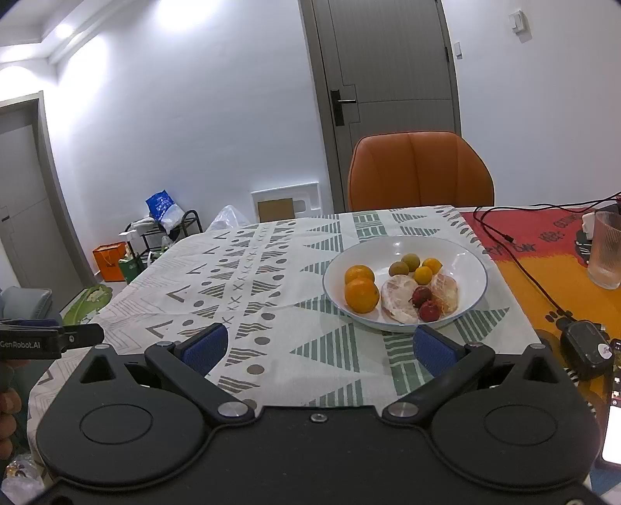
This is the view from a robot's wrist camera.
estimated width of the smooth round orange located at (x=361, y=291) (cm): 3.8
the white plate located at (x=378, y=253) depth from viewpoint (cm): 42.1
